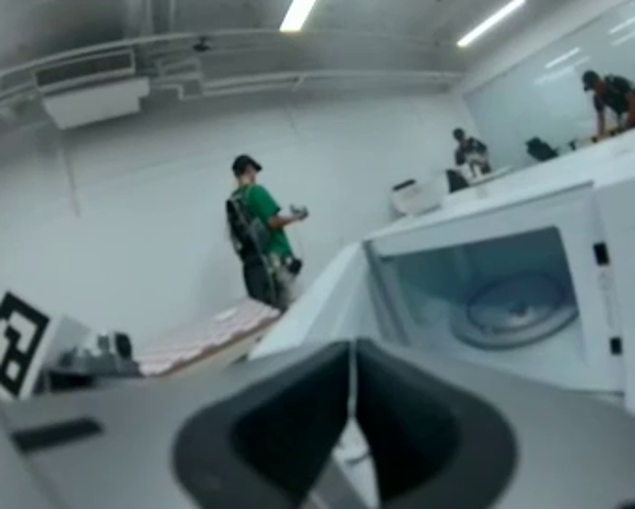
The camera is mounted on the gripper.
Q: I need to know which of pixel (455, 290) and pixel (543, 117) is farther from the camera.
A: pixel (543, 117)
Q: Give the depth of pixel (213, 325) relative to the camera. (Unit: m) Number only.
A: 1.60
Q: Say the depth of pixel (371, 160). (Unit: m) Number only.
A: 3.76
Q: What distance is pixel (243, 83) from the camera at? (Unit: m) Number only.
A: 2.73
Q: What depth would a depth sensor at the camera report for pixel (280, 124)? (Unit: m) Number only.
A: 3.33
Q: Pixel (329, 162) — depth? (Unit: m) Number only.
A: 3.52
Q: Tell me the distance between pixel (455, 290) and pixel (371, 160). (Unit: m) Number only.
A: 3.53
